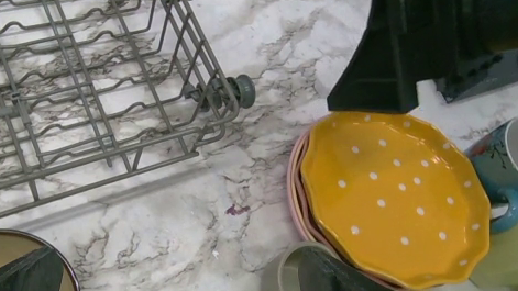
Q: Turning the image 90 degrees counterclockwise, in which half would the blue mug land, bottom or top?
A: Top.
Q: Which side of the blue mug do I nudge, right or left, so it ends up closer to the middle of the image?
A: Right.
